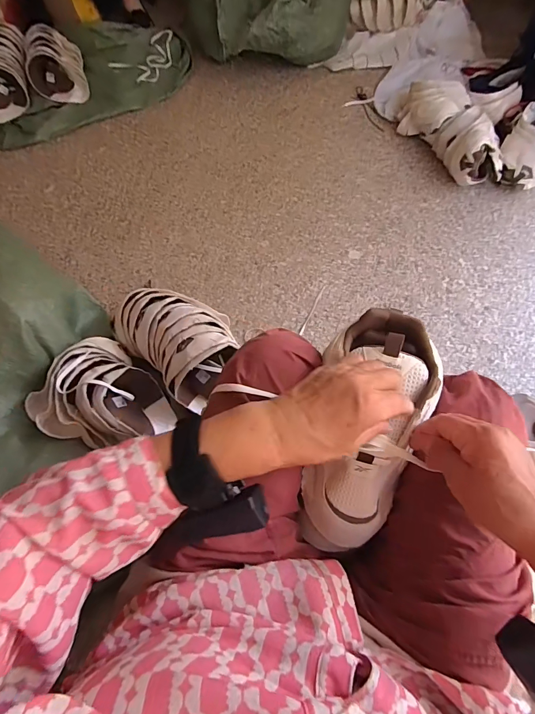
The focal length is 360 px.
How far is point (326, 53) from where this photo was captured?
50.42 inches

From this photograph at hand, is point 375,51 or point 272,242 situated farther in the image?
point 375,51

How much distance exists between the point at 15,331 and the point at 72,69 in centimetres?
109.6

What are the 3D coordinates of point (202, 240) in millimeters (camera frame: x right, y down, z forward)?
(-187, -332, 1027)

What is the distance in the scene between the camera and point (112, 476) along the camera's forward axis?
25.0cm

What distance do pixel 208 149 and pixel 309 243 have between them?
50.4 cm

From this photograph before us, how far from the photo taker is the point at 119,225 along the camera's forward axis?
105.0 cm

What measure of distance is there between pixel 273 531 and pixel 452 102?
1.231 metres

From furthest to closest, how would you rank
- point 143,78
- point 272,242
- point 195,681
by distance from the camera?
point 143,78
point 272,242
point 195,681

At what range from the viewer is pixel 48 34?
1262 mm

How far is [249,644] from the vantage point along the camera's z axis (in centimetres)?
25.8

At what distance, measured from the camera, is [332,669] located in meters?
0.234

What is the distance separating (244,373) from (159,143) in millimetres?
1150

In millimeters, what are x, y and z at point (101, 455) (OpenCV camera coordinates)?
(-121, 72, 263)

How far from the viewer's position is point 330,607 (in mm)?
286

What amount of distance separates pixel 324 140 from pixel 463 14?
742 mm

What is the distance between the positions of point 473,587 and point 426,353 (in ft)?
0.698

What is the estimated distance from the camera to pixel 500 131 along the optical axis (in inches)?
43.10

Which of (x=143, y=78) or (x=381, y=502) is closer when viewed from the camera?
(x=381, y=502)

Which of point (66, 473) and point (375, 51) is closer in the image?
point (66, 473)

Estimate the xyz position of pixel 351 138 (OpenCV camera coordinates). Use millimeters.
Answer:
(271, -701, 1153)

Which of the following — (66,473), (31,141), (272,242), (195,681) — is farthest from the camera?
(31,141)

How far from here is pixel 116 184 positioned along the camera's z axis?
1.120 metres
